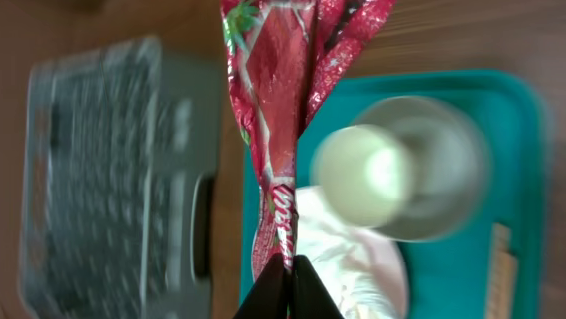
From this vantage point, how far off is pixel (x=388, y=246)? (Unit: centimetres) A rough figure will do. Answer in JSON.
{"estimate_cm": 30}
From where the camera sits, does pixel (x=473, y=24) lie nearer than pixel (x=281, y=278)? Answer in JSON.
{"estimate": false}
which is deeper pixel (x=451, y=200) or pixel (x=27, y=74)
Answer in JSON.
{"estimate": "pixel (x=27, y=74)"}
